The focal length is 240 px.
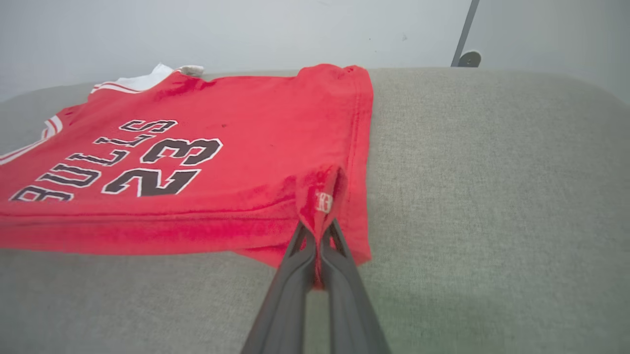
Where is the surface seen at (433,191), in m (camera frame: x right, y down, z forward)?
(0.100, 0.013, 0.202)

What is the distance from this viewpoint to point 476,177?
207 millimetres

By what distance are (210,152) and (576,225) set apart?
1.024 feet

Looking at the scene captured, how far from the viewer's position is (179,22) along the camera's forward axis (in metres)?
0.483

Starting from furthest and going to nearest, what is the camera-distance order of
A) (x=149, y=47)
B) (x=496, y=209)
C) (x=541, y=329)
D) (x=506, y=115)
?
(x=149, y=47)
(x=506, y=115)
(x=496, y=209)
(x=541, y=329)

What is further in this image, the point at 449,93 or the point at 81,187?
the point at 449,93

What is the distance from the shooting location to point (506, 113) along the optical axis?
25.2cm

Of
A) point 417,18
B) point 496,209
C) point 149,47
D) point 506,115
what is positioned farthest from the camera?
point 149,47

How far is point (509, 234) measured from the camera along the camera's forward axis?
17.7 cm

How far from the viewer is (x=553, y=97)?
10.50 inches

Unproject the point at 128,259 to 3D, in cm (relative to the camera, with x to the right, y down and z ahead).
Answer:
(-15.7, 7.0, 20.0)

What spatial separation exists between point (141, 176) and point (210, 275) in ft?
0.371

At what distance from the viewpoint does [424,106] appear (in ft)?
0.880

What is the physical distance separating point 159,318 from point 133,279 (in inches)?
1.64

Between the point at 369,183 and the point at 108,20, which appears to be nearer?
the point at 369,183

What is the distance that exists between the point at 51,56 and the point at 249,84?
2.249ft

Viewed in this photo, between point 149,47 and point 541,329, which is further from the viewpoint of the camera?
point 149,47

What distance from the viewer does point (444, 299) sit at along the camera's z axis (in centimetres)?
16.0

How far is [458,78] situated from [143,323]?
1.323 feet

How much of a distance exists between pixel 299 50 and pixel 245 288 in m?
0.469

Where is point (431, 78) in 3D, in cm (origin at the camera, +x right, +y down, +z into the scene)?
(14.7, -12.3, 30.1)

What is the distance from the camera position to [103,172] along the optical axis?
22.4cm

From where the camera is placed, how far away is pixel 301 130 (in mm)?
242
